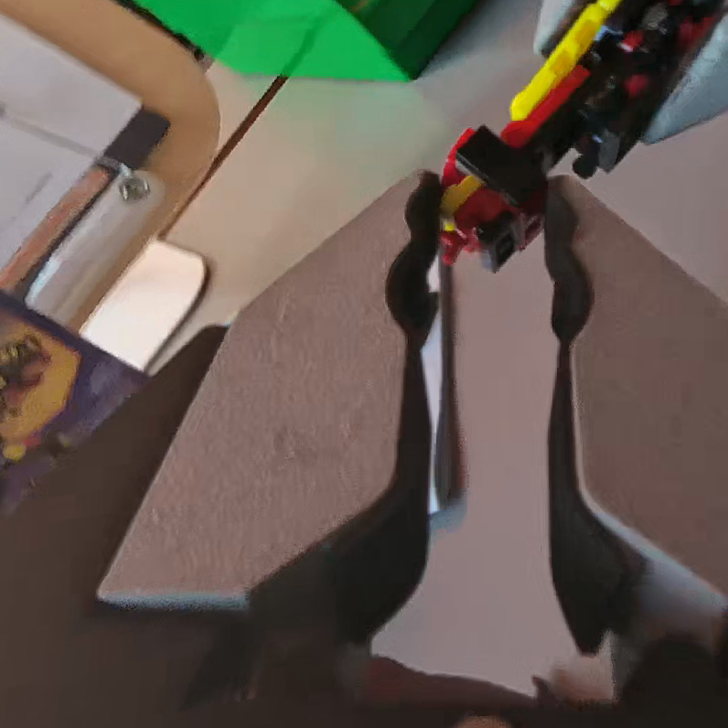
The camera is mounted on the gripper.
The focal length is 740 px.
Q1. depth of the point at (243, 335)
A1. 97 millimetres.

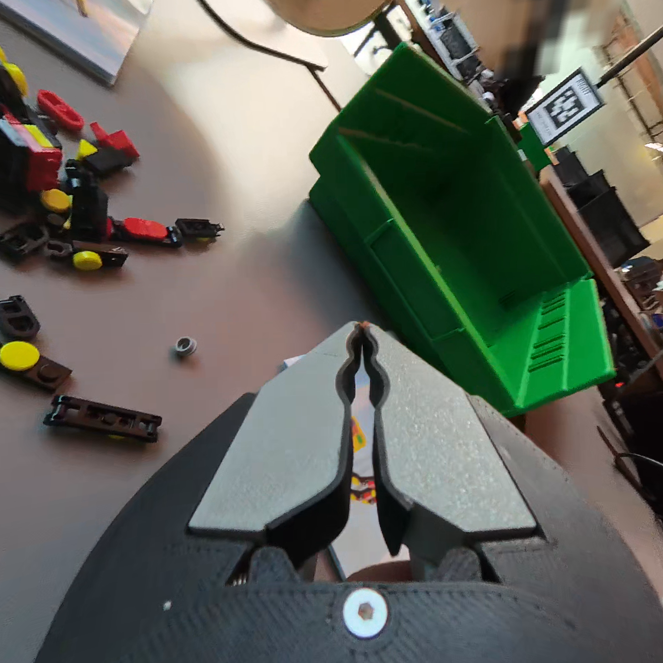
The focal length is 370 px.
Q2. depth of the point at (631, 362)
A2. 1497 millimetres.

